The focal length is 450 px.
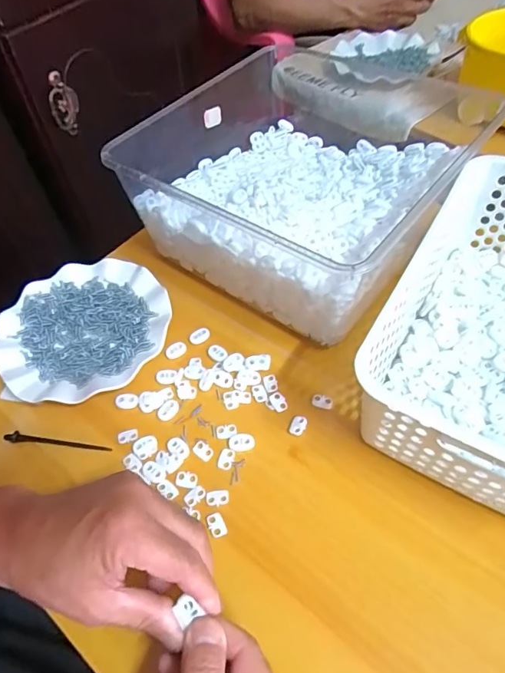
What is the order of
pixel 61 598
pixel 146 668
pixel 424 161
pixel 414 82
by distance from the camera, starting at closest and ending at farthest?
pixel 61 598
pixel 146 668
pixel 424 161
pixel 414 82

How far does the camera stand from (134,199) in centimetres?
48.2

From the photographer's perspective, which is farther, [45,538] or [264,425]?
[264,425]

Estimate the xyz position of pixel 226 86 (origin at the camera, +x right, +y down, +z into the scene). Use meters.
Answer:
(-0.031, -0.297, 0.534)

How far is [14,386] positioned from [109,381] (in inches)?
3.67

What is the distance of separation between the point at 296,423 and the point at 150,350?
0.527ft

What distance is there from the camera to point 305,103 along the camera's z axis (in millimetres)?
789

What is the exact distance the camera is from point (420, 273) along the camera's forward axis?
46.4cm

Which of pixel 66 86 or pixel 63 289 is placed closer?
pixel 63 289

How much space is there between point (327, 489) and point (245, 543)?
8.0cm

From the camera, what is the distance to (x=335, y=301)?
14.73 inches

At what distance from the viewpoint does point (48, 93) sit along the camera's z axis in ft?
2.130

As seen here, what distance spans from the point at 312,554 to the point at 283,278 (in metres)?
0.227

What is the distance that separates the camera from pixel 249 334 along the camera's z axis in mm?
475

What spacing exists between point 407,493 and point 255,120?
1.666 ft

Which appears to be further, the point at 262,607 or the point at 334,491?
the point at 334,491

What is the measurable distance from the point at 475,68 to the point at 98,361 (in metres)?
0.647

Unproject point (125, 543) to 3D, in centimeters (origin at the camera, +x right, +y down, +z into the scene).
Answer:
(-6.9, 11.2, 23.7)

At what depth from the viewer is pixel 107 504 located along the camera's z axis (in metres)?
0.250

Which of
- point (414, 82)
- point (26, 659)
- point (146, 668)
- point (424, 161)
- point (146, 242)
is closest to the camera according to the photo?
point (146, 668)

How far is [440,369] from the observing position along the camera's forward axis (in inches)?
15.68

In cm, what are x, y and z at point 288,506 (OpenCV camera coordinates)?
(3.0, 14.0, 36.6)

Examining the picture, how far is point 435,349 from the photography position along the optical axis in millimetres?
410
